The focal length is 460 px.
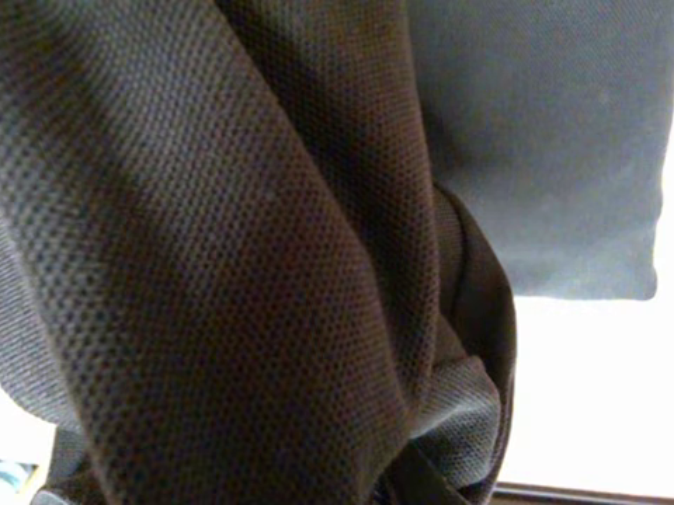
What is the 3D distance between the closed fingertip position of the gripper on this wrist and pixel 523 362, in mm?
196

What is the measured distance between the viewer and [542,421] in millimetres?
280

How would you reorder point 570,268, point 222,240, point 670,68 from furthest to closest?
point 570,268 > point 670,68 > point 222,240

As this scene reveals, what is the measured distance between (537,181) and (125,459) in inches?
7.08

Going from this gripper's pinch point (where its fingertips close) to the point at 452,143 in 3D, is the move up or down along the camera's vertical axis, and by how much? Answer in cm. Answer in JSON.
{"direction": "up", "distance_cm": 7.7}

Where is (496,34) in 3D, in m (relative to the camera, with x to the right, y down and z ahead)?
(0.056, -0.077, 0.164)

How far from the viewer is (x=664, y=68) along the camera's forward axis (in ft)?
0.532

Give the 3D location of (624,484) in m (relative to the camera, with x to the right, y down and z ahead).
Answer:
(0.182, 0.147, 0.299)

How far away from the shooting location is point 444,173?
0.191 meters

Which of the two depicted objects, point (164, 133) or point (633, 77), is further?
point (633, 77)

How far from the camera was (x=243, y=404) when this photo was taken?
2.33 inches

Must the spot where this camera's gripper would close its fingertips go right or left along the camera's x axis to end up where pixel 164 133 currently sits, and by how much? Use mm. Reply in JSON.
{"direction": "left", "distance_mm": 17}

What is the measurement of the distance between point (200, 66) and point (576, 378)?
26.0 cm

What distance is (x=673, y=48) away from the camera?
0.159m

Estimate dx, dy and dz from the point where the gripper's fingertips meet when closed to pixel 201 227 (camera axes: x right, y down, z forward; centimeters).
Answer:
(-1.2, -3.7, -3.3)

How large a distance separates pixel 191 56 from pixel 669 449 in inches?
12.94

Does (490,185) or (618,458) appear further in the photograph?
(618,458)

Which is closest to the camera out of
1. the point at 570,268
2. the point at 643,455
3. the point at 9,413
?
the point at 570,268

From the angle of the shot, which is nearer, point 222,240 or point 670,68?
point 222,240

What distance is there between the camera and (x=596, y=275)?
0.211 metres

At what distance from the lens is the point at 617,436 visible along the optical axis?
27.4 cm

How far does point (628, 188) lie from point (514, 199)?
0.138 feet

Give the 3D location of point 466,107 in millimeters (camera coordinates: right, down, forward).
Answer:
(49, -56, 178)

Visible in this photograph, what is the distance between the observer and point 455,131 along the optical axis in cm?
18.3

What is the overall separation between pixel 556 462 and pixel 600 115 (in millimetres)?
228

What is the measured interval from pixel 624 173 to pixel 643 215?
2.2 centimetres

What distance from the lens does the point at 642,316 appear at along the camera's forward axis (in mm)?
224
